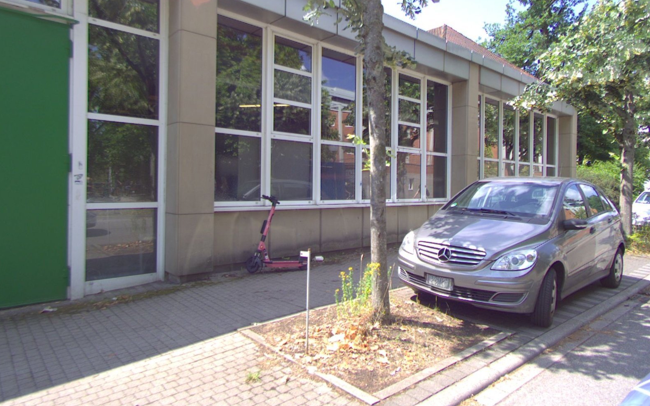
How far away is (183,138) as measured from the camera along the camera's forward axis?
5.65m

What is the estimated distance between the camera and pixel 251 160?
7.06 meters

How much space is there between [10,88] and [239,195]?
134 inches

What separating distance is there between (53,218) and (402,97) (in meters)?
7.36

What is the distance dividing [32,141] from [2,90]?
2.05 feet

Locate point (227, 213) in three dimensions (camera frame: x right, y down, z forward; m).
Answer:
(-1.55, 0.16, 6.54)

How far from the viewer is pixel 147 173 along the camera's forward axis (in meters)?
5.84

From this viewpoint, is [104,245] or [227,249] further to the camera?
[227,249]

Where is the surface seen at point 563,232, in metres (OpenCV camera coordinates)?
(2.72, 0.32, 4.75)

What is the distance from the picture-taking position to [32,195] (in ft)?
16.2

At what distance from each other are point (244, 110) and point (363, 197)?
1891cm

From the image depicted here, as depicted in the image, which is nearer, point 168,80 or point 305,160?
point 168,80

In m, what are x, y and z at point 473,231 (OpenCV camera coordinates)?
(1.66, 0.30, 4.63)

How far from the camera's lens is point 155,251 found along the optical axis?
5993 millimetres

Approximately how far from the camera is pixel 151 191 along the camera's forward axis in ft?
19.6

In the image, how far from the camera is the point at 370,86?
4009mm

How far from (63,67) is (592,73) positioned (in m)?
9.37

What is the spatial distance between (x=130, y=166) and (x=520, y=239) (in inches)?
198

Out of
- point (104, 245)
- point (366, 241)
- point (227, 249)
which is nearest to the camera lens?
point (104, 245)

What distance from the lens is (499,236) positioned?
443 cm

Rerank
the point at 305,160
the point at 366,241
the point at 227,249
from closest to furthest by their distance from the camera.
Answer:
the point at 227,249 < the point at 305,160 < the point at 366,241

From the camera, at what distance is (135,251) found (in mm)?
5782

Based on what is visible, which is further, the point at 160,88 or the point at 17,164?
the point at 160,88
